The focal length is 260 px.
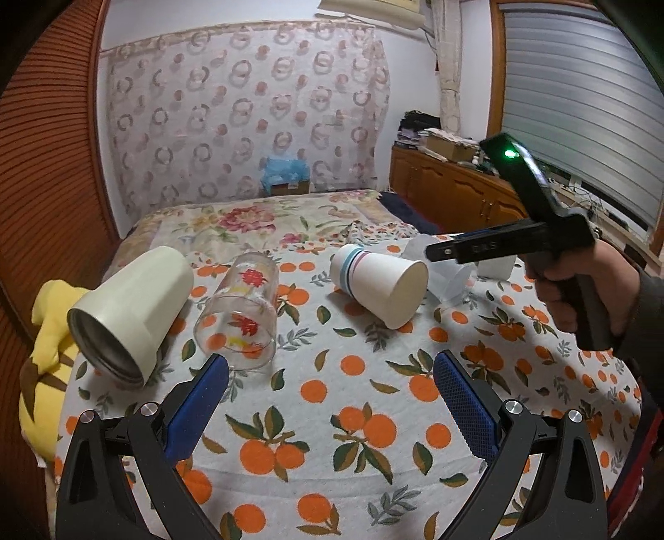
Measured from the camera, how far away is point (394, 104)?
5.938ft

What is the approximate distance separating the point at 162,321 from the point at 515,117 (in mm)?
2246

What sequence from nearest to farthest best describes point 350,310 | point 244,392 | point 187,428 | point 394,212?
1. point 187,428
2. point 244,392
3. point 350,310
4. point 394,212

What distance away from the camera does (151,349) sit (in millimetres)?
159

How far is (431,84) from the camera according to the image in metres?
1.74

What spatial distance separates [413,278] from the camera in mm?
222

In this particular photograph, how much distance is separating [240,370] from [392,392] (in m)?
0.13

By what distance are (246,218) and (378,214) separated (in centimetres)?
64.2

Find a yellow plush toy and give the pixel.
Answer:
(46, 357)

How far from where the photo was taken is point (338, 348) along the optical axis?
0.23 metres

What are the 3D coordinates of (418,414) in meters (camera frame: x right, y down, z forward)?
(0.067, 0.102, 0.170)

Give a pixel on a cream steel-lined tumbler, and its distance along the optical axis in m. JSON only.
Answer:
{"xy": [133, 310], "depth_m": 0.152}

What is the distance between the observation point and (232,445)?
14.4 cm

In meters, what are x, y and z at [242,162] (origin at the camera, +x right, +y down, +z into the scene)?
(-0.701, -0.941, 1.758)

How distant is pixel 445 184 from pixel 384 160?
765 mm

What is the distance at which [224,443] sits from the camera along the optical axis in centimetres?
14.4

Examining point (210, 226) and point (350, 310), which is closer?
point (350, 310)

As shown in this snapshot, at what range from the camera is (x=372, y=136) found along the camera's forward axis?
75.32 inches
